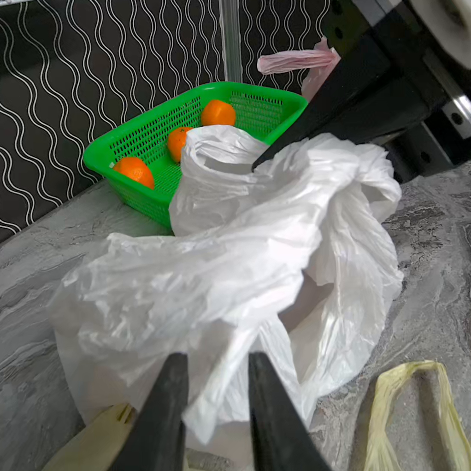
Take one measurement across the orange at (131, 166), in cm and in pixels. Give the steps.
Physical span ~ 6.1 cm
Endpoints: (119, 160), (153, 177)
Apparent span = sqrt((153 - 119)**2 + (177 - 160)**2) = 38 px
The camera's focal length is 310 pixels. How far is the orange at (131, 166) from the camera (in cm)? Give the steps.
Depth = focal length * physical span / apparent span = 310 * 6.1 / 38 = 49.8 cm
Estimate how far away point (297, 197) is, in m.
0.126
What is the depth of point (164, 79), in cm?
74.0
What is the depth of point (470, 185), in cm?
50.7
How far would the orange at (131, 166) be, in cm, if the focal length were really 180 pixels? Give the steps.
Depth = focal length * physical span / apparent span = 180 * 6.1 / 38 = 28.9 cm
